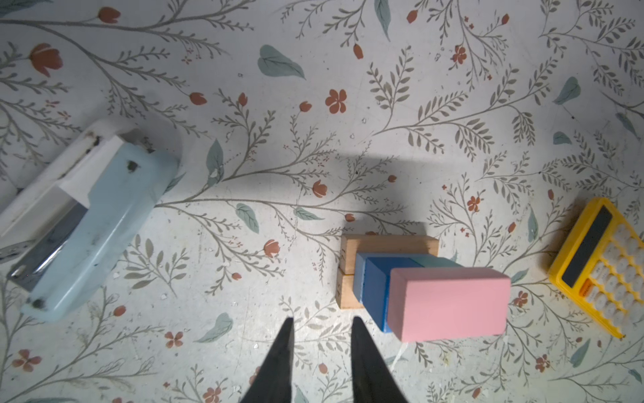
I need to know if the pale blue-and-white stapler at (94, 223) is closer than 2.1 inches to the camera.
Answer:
no
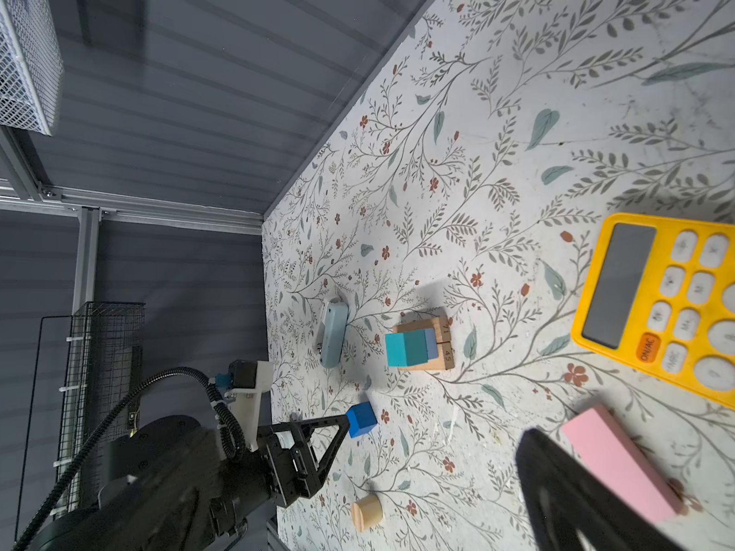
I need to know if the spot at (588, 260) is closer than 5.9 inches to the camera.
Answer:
no
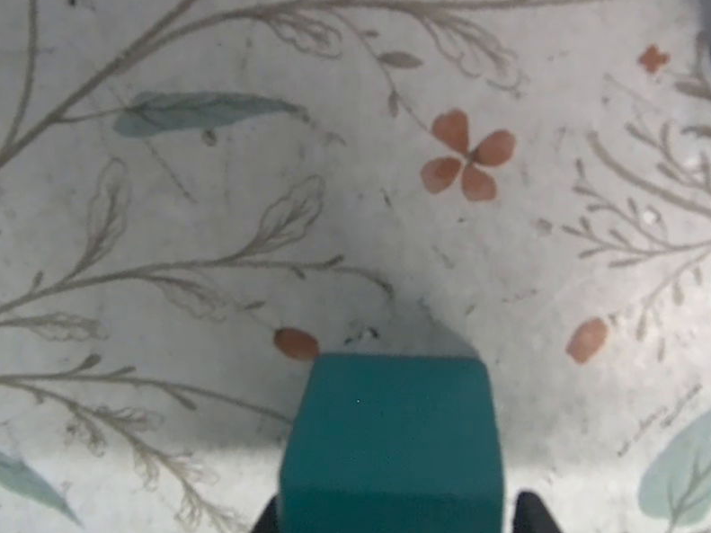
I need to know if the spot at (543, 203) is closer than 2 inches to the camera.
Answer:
no
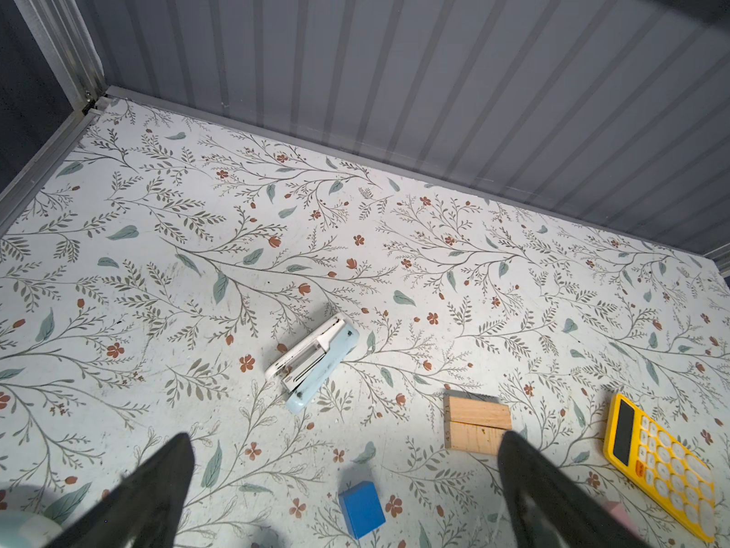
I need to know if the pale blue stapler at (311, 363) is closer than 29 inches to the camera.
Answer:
yes
